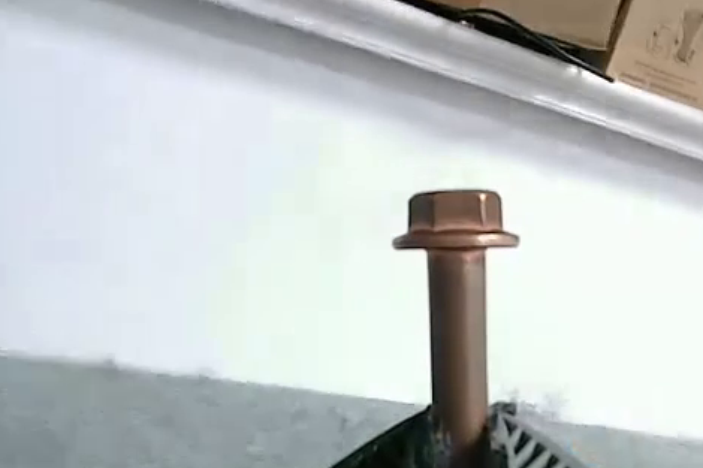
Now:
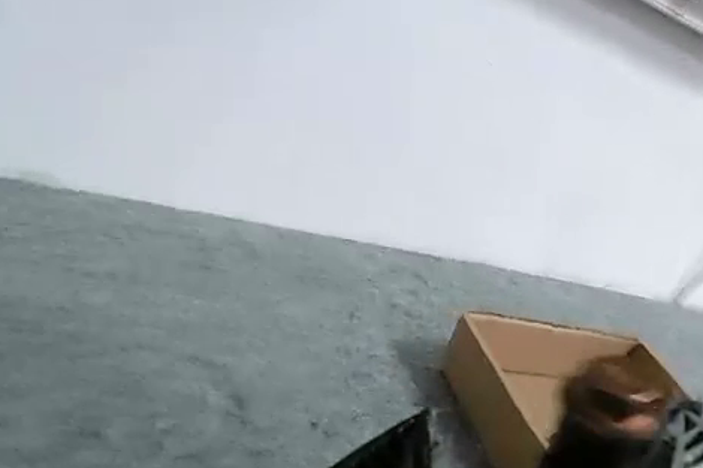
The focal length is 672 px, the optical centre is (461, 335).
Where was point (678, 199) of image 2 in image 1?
out of view
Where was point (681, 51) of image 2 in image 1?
out of view
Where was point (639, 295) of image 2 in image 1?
out of view
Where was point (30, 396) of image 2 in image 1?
out of view
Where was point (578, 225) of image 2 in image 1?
[697, 382]
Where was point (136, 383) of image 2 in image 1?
out of view
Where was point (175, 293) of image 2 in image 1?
out of view
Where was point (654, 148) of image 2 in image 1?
out of view
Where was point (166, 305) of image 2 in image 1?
out of view
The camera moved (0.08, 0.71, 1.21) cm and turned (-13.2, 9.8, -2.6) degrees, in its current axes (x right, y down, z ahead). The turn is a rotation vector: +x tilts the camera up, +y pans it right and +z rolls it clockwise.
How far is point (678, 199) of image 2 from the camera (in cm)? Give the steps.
In image 1: out of view, so can't triangulate
Depth by eye ≈ 64.0 cm
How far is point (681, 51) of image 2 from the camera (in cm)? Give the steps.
In image 1: out of view, so can't triangulate
Depth by eye ≈ 53.4 cm
